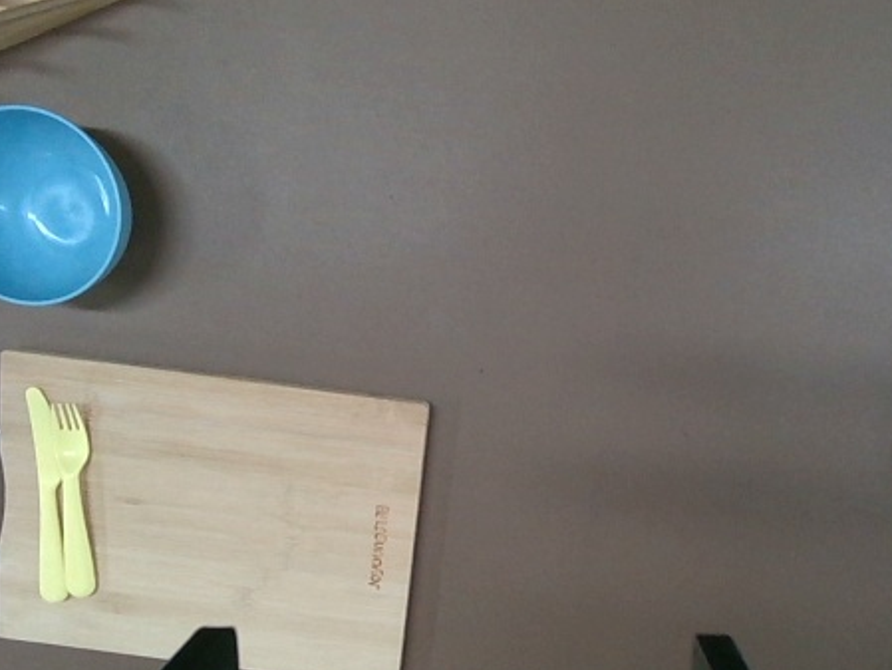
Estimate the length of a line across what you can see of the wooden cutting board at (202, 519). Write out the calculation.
True size ≈ 32.2 cm
Edges: (6, 495), (412, 545)
Apparent size = √((412 - 6)² + (545 - 495)²) = 409 px
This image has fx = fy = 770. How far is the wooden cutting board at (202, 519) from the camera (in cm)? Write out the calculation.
Distance from the camera = focal length × true size / apparent size = 770 × 32.2 / 409 = 60.6 cm
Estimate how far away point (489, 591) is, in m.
0.624
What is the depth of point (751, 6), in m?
0.553
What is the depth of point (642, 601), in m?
0.627
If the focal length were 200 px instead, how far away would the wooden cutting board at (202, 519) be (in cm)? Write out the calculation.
Distance from the camera = focal length × true size / apparent size = 200 × 32.2 / 409 = 15.7 cm
